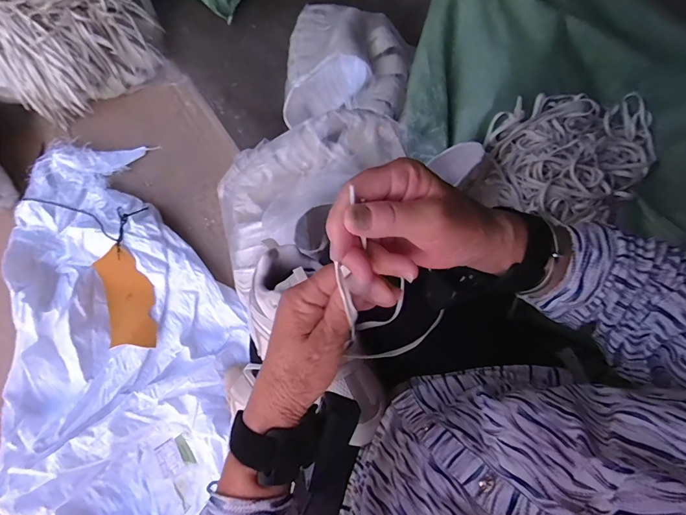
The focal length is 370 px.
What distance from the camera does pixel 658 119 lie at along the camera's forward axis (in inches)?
30.54

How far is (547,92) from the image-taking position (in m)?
0.736

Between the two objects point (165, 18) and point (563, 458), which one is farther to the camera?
point (165, 18)

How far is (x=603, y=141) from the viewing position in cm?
71.3

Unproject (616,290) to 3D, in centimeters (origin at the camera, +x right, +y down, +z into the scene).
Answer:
(21.2, 2.5, 29.0)

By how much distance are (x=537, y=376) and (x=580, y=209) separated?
383 mm

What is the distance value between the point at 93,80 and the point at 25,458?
0.841 meters

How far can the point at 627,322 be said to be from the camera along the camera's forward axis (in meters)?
0.307

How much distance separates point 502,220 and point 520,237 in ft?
0.061

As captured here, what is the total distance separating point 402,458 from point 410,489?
0.037 meters

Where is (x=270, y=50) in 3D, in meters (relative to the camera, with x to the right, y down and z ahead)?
(-0.207, -0.592, 1.069)

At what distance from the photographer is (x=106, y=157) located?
3.078 ft

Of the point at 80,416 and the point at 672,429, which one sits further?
the point at 80,416

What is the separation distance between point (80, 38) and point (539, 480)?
1184 millimetres

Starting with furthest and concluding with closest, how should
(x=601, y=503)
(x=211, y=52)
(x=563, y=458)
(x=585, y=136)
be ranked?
1. (x=211, y=52)
2. (x=585, y=136)
3. (x=563, y=458)
4. (x=601, y=503)

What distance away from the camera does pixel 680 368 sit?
266 mm

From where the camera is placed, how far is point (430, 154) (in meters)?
0.769

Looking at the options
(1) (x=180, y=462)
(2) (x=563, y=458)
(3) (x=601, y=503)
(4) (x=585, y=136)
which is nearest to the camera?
(3) (x=601, y=503)

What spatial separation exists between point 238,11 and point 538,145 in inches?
37.13

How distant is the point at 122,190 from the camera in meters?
0.918

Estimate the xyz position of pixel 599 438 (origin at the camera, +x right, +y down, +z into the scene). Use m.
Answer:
(0.169, 0.119, 0.245)

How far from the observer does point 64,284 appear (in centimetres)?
82.6

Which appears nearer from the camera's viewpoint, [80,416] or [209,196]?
[80,416]
